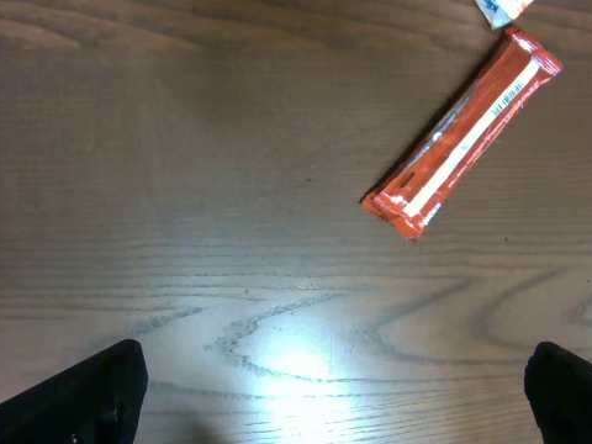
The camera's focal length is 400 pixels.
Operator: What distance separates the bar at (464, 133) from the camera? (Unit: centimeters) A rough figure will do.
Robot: 29
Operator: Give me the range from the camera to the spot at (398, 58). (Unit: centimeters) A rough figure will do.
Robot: 29
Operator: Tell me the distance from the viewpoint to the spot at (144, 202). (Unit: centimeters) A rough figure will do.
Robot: 28
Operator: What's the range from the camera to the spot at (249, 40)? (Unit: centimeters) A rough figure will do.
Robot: 28
